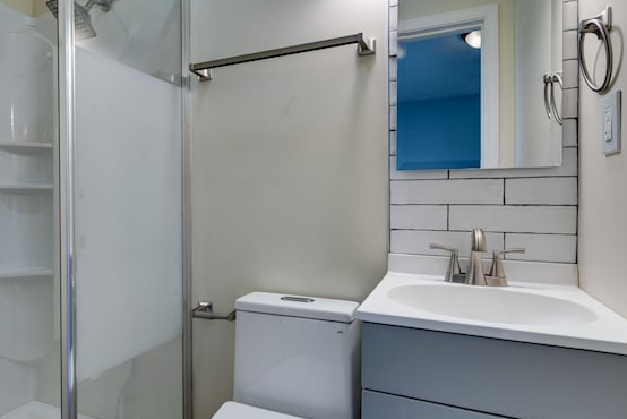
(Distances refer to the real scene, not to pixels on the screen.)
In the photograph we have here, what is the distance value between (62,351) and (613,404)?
1.31 meters

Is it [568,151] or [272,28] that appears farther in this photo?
[272,28]

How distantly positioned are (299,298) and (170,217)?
1.96ft

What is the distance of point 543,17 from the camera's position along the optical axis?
1104mm

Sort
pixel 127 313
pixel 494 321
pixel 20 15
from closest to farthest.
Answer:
1. pixel 494 321
2. pixel 127 313
3. pixel 20 15

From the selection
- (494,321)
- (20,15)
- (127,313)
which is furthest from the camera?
(20,15)

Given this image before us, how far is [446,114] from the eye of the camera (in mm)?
1164

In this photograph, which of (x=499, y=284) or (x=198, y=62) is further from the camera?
(x=198, y=62)

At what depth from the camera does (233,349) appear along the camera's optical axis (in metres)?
1.44

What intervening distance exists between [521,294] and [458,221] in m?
0.26

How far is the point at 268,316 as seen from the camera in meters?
1.19

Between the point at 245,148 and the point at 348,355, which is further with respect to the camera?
the point at 245,148

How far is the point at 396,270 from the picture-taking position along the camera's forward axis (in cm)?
121

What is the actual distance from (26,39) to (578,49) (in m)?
2.01

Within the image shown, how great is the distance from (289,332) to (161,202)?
681 millimetres

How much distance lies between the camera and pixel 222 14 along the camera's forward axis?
1.44m

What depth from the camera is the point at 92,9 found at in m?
1.17

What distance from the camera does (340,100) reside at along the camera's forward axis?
50.1 inches

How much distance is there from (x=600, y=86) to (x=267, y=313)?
1.06 metres

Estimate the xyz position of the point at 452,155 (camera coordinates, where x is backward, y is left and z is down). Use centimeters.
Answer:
(-116, -42, -16)

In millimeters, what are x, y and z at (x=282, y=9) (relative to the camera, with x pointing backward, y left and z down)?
(-1354, 114, -722)

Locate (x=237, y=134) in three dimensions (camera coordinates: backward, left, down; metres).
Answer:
(-1.42, 0.29, -0.29)

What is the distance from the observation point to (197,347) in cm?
150
